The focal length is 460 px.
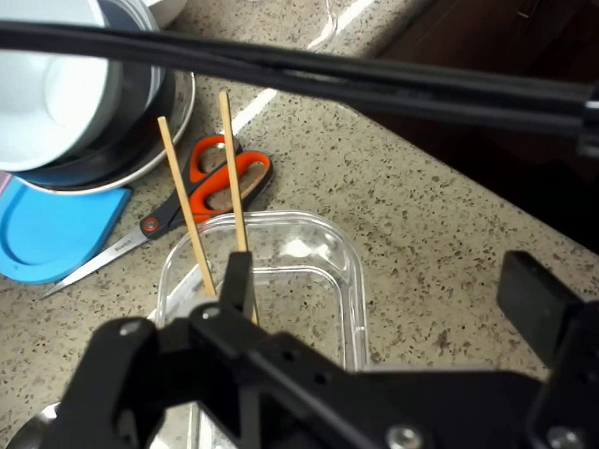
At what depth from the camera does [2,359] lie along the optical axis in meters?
0.34

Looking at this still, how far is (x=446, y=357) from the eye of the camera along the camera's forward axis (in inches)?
12.12

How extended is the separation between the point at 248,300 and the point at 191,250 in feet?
0.78

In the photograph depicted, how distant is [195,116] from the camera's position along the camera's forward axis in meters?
0.41

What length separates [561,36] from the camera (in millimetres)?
1373

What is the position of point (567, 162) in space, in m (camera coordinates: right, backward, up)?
(0.720, -1.240, 0.167)

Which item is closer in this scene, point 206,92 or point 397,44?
point 206,92

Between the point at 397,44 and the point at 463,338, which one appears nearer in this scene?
the point at 463,338

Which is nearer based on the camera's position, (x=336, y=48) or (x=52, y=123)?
(x=52, y=123)

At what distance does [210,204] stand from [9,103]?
0.581 feet

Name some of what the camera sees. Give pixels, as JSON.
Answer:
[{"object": "clear container", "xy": [355, 318]}]

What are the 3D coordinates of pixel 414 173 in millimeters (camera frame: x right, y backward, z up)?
(92, -367, 41)

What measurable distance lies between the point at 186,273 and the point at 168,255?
0.070ft

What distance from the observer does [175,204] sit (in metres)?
0.36

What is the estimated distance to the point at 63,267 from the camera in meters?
0.35

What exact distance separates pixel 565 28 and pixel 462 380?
1619 mm

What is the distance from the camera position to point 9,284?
1.200ft

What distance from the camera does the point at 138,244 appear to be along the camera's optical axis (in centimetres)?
36.0
